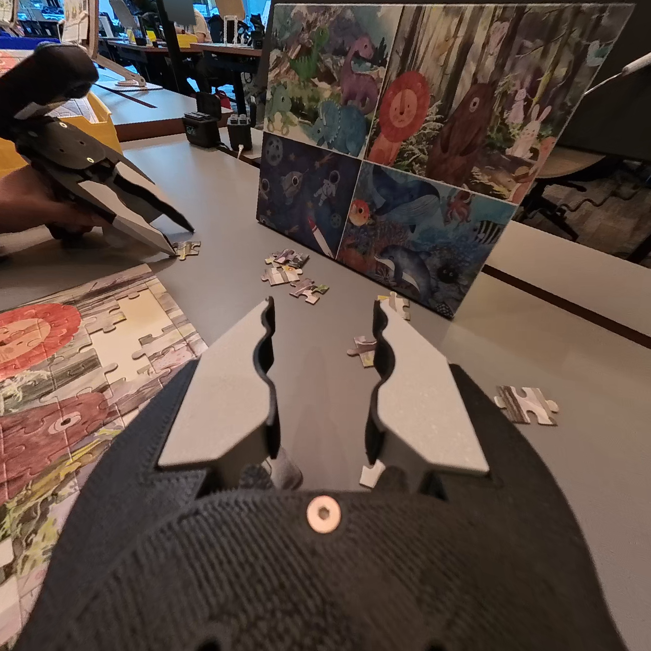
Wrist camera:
[request] The puzzle box at (422,140) and point (636,260): which of them is farther from the lens?
[reply] Point (636,260).
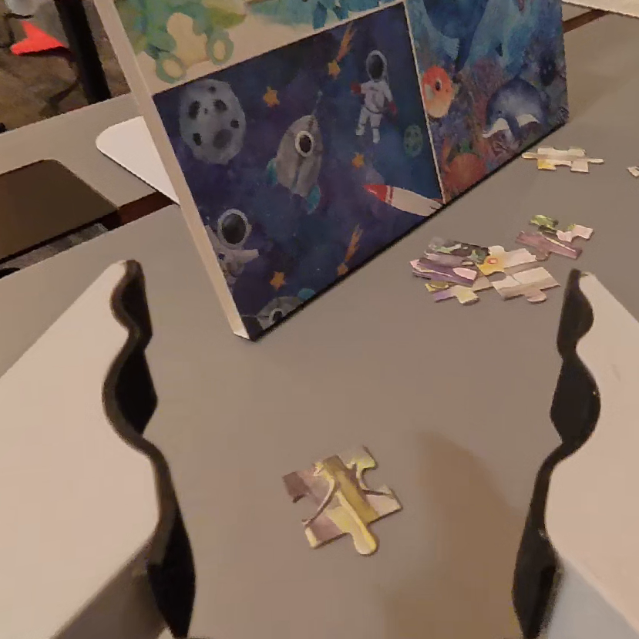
[request] Point (311,254) and point (399,477): which of them is farther from the lens?
[reply] Point (311,254).
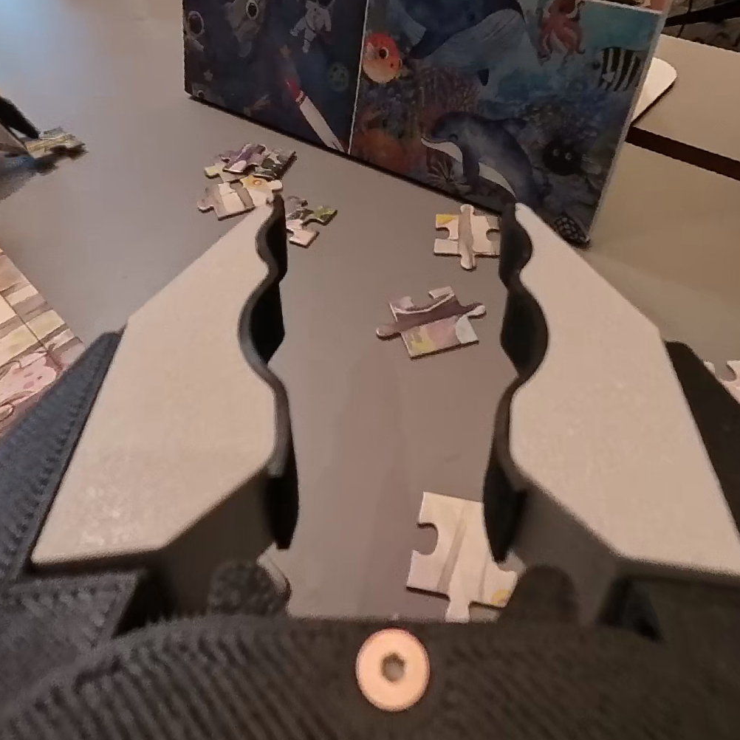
[request] Point (163,533) and point (596,54): which of them is farther from the lens?
[reply] Point (596,54).
